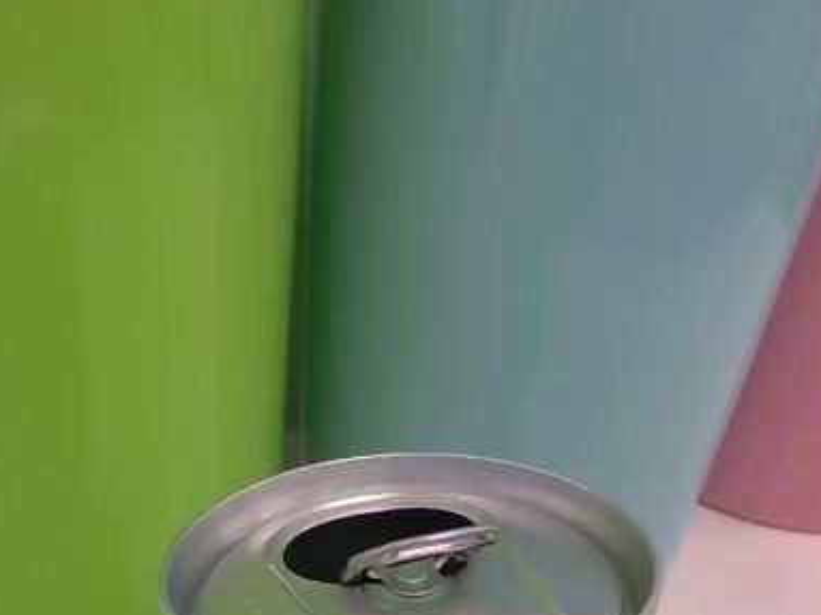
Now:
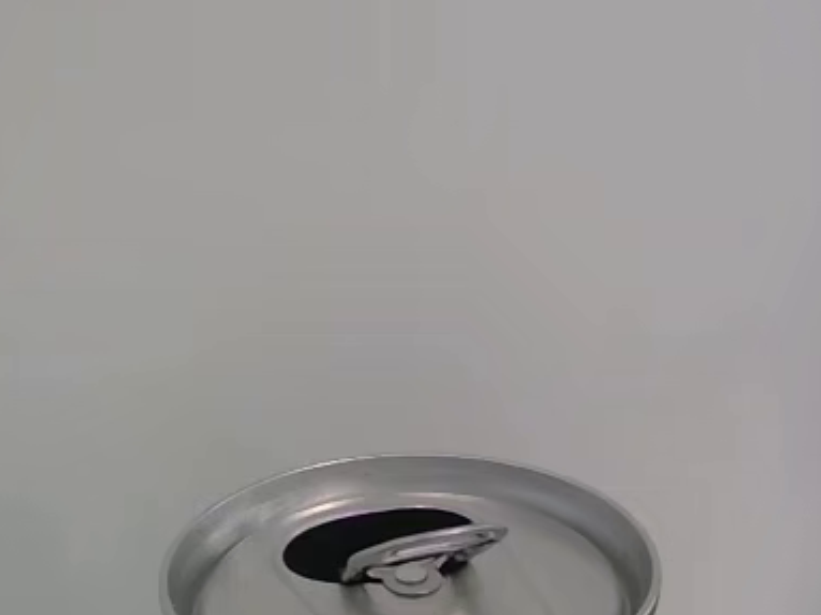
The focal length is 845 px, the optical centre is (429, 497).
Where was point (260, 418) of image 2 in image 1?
out of view
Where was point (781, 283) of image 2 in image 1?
out of view
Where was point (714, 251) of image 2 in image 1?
out of view
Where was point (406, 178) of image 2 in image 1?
out of view
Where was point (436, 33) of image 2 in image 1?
out of view
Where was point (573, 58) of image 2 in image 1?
out of view
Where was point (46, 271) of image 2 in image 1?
out of view
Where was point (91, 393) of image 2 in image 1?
out of view
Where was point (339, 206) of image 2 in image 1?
out of view
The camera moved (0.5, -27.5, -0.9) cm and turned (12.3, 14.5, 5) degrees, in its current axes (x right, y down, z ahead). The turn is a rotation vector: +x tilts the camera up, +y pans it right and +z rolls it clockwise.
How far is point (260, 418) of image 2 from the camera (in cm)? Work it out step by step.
In image 1: out of view, so can't triangulate
Depth by eye ≈ 28.3 cm
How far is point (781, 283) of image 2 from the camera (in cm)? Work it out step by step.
In image 1: out of view, so can't triangulate
Depth by eye ≈ 48.3 cm
